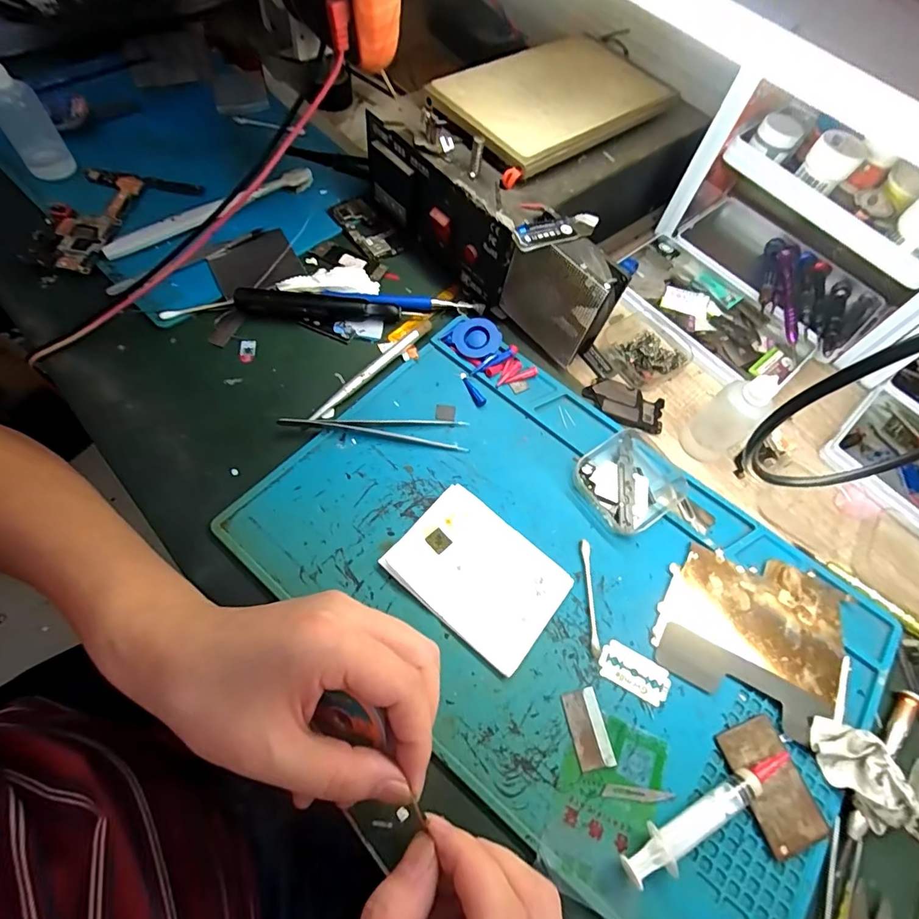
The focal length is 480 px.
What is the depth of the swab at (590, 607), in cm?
30.3
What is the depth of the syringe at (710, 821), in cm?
25.2
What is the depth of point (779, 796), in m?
0.26
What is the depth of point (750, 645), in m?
0.30
